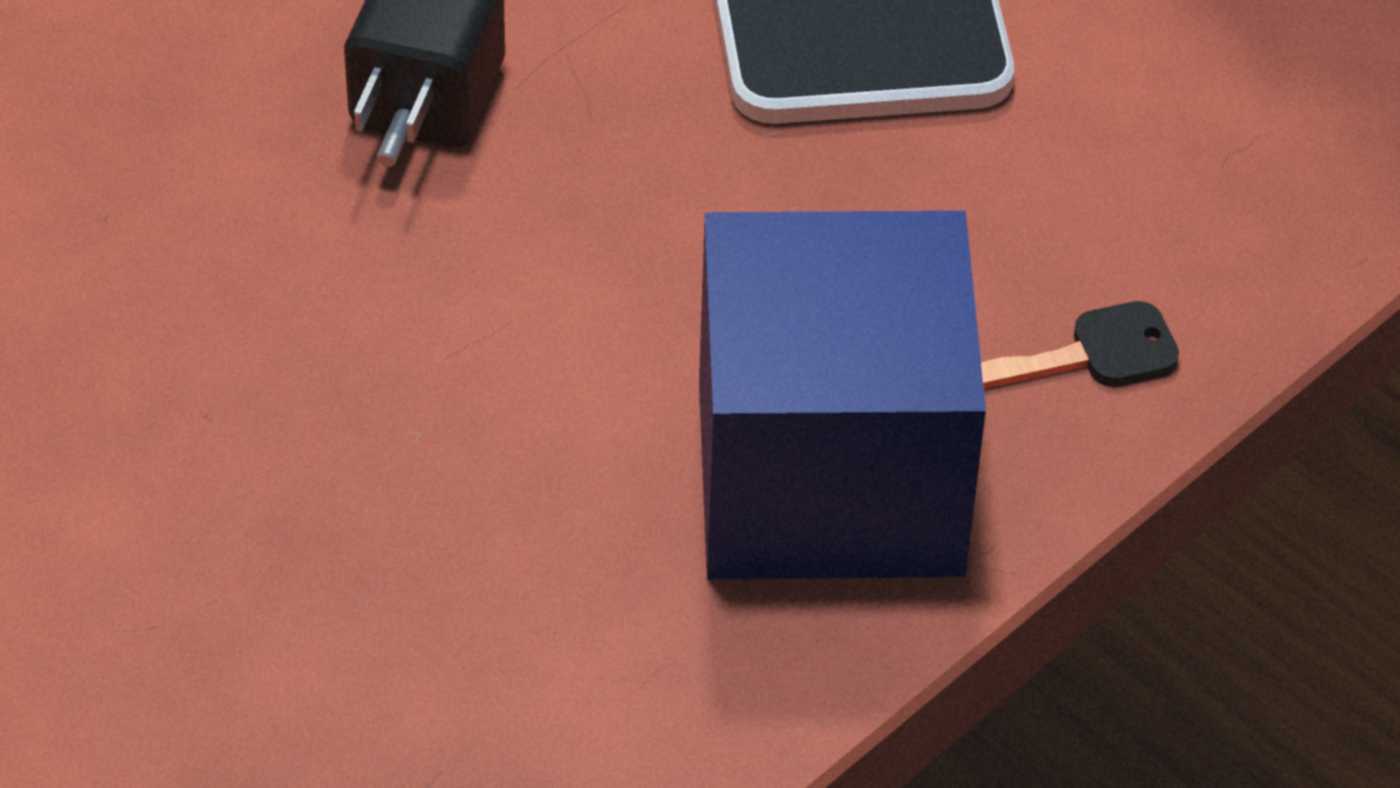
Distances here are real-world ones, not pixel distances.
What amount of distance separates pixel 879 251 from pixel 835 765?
0.362 feet

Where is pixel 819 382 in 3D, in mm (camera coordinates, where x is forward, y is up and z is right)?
(802, 2, 25)

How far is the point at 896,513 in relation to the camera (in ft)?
2.70

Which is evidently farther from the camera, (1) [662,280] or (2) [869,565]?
(1) [662,280]

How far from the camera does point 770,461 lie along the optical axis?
80.9 cm

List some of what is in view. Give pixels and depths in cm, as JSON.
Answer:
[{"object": "plug", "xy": [422, 69], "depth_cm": 90.1}]

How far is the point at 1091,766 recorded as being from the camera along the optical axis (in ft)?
5.37

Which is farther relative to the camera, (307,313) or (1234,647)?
(1234,647)

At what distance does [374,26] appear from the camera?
2.963ft

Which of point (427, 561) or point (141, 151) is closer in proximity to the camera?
point (427, 561)

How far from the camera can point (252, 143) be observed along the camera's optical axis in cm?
92.1

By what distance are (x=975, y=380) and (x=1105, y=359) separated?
8.3cm

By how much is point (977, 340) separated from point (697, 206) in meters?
0.12

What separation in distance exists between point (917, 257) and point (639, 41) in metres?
0.15

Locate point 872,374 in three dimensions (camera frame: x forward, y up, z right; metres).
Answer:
(0.804, 0.004, 0.036)

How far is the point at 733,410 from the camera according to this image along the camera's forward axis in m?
0.80

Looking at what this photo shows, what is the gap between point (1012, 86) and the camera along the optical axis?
3.080ft

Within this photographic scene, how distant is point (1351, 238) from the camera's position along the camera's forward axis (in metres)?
0.91
